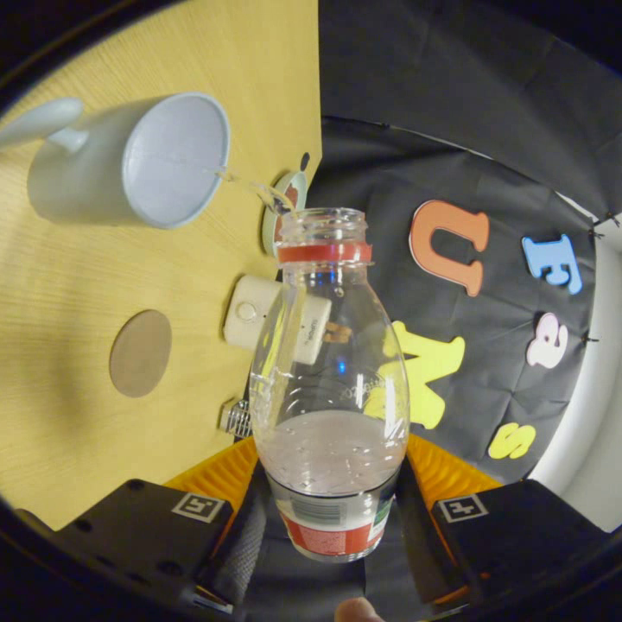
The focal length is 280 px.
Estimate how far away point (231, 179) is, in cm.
32.5
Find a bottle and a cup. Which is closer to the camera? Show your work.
Bottle: at (326, 385), depth ~ 9.3 cm
Cup: at (127, 162), depth ~ 7.0 cm
Compare the depths: 7.0 < 9.3
Answer: cup
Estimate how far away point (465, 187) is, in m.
0.863
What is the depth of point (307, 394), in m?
0.093
